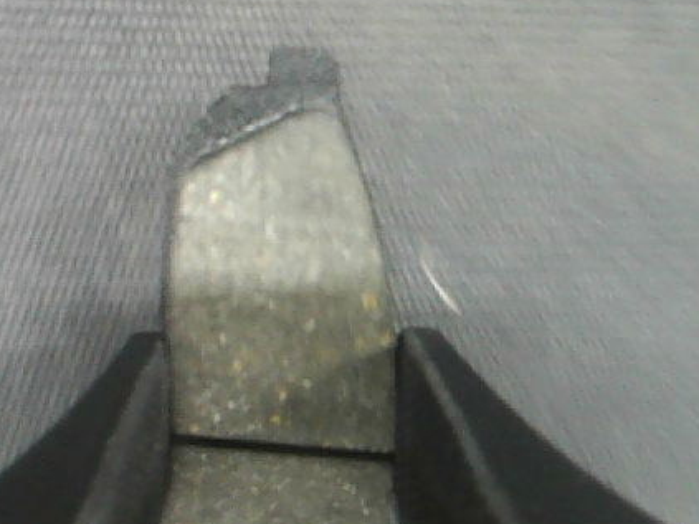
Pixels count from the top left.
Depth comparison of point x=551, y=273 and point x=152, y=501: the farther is point x=551, y=273.
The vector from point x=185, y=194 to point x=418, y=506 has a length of 2 in.
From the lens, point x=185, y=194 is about 5 in away.
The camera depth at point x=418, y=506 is 4 in.
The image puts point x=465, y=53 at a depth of 5 in.
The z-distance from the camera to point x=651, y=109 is 5 in.
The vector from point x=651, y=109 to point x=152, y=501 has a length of 4 in.
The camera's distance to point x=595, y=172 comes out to 6 in.
